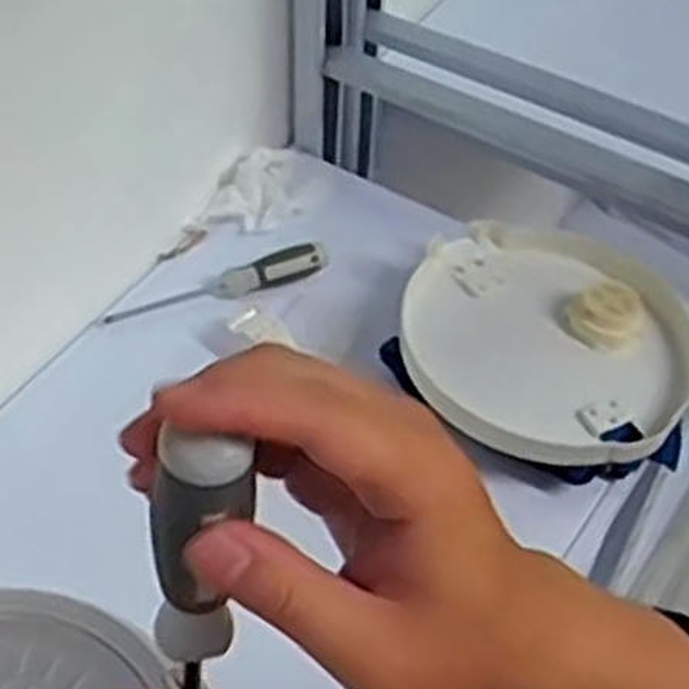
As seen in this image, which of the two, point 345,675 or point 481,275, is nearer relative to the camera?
point 345,675

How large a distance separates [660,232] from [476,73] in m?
0.207

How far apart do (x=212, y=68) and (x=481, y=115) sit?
235 mm

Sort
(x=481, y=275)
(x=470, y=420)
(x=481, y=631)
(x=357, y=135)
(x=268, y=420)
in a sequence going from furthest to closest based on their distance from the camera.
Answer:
(x=357, y=135) → (x=481, y=275) → (x=470, y=420) → (x=481, y=631) → (x=268, y=420)

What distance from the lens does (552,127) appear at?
925 millimetres

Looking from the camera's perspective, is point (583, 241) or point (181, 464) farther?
point (583, 241)

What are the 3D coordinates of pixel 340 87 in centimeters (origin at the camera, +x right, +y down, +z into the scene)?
(-0.4, -23.5, 99.0)

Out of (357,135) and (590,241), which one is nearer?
(590,241)

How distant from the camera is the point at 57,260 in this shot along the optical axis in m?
0.893

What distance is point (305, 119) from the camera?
102.0 centimetres

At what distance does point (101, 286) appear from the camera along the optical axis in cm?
90.6

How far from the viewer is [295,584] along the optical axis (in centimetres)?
31.2

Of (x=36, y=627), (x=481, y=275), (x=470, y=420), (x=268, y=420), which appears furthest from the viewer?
(x=481, y=275)

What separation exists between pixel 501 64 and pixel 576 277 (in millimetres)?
204

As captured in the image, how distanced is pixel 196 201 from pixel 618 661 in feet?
2.219

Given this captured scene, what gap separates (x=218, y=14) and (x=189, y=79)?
0.060m

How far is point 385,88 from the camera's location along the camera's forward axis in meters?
0.973

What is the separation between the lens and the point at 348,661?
0.315m

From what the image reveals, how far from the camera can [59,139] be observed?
87.9 cm

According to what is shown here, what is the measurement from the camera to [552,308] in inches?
34.15

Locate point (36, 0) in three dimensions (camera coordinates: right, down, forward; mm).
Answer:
(-248, -277, 844)

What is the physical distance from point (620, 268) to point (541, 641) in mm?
581

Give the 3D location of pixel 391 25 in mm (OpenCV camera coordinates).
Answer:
(43, -296, 1007)
